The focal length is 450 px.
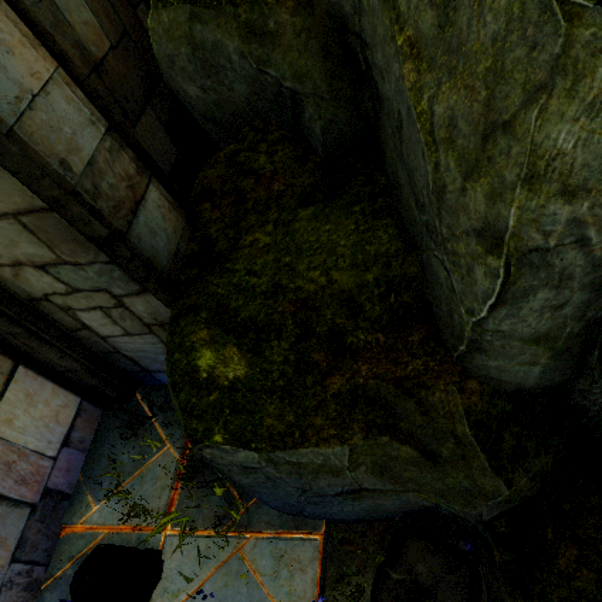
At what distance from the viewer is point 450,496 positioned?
2.35m

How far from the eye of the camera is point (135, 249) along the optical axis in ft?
8.74

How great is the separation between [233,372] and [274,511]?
4.57 feet

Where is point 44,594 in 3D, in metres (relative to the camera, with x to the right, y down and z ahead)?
(-1.76, 2.05, 3.44)

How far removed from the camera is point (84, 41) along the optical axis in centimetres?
420

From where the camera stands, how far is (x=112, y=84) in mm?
4511

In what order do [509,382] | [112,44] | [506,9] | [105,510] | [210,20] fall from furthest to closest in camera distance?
1. [112,44]
2. [105,510]
3. [210,20]
4. [509,382]
5. [506,9]

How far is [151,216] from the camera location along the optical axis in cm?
282

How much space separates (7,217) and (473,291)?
2.25 metres

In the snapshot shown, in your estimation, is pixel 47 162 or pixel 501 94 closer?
pixel 501 94

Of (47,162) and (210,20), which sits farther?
(210,20)

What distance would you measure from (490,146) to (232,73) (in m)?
2.47

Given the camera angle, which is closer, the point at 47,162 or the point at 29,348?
the point at 47,162

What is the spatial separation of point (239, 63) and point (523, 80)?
245 centimetres

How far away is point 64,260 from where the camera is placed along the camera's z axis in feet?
8.75

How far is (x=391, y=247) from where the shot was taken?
2497mm

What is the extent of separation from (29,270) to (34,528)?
1.91 m

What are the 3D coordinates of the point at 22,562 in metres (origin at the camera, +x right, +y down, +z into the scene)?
(-1.85, 1.77, 3.35)

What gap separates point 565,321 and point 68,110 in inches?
98.3

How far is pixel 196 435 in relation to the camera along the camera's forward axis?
2406 millimetres

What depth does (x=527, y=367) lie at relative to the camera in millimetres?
1936

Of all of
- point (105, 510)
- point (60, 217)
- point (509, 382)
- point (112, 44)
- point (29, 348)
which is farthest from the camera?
point (112, 44)

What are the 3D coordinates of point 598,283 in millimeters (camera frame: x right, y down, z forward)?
(1088, -65, 1535)
